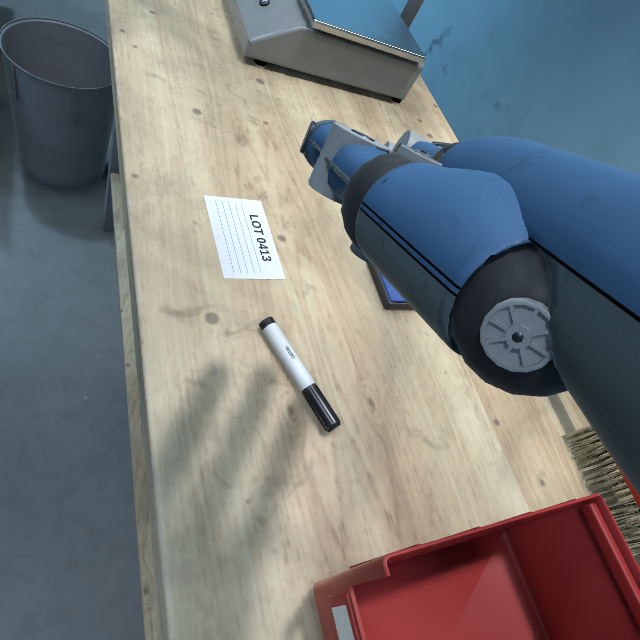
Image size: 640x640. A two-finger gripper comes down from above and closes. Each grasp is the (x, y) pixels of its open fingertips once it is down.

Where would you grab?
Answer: [[281, 381], [309, 369]]

